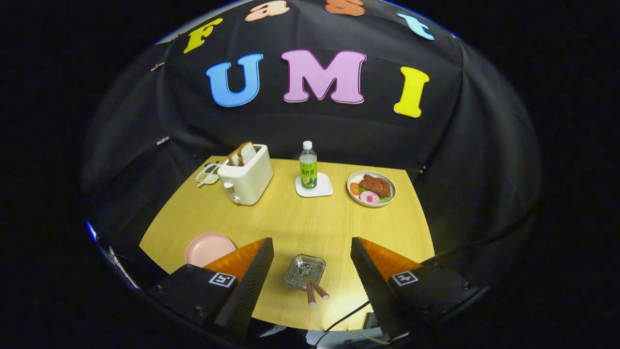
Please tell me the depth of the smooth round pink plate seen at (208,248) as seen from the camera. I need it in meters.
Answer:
The camera is 0.387m from the smooth round pink plate seen at (208,248).
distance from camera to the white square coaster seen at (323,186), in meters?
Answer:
Roughly 0.639m.
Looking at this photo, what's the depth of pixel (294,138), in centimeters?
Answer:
Approximately 76.5cm.
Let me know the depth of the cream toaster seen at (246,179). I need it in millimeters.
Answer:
Roughly 488mm from the viewpoint.
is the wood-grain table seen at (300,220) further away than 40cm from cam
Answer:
Yes
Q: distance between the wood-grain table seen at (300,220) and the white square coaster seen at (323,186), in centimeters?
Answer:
They're about 19.8cm apart.
